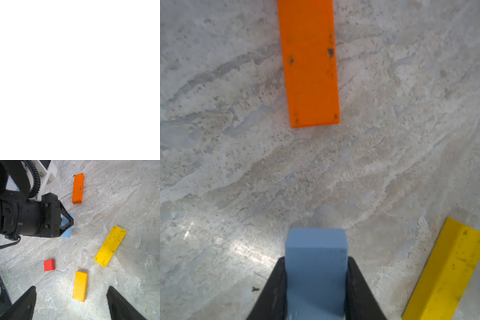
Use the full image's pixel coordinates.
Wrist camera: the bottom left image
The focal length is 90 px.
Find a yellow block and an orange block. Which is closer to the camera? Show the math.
Yellow block: at (110, 245), depth ≈ 20.4 cm
Orange block: at (78, 188), depth ≈ 27.3 cm
Compare the depths: 20.4 < 27.3
Answer: yellow block
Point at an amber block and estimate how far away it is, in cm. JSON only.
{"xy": [80, 286], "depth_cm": 21.4}
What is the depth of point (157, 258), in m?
0.178
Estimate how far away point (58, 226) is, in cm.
15.0
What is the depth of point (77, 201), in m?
0.268
